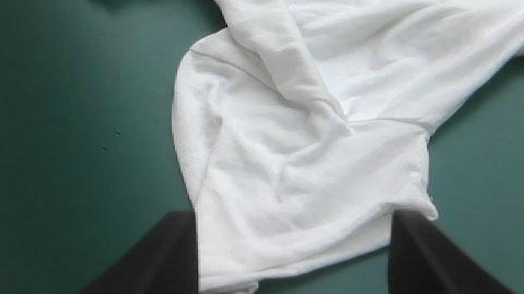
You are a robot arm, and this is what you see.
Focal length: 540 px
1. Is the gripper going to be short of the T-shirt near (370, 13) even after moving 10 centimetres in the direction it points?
yes
